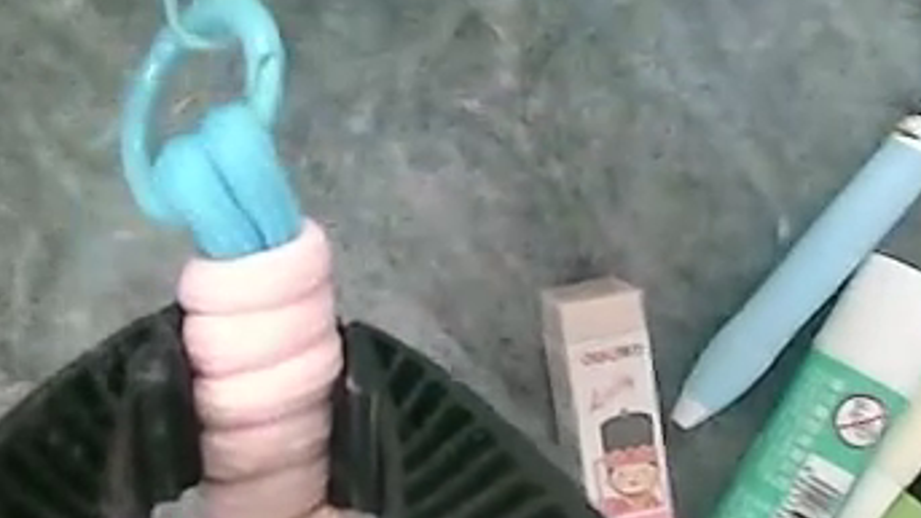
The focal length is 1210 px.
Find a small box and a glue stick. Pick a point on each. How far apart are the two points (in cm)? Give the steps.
Small box: at (616, 409), depth ≈ 22.5 cm
Glue stick: at (820, 465), depth ≈ 22.9 cm
Offset in the image plane ≈ 4.1 cm
Depth offset = 22.9 - 22.5 = 0.4 cm
Total distance = √(offset in the image plane² + depth offset²) = √(4.1² + 0.4²) = 4.1 cm
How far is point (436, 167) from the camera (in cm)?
23.8
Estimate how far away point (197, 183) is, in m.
0.127
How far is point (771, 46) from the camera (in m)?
0.246
